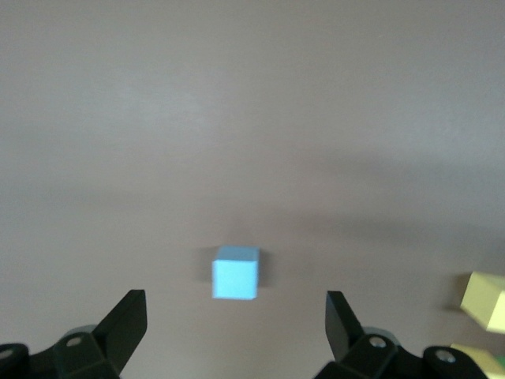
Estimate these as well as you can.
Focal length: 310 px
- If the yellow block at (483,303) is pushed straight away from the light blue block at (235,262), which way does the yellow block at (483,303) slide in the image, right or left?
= right
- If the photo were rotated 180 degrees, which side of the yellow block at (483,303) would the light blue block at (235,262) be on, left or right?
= right
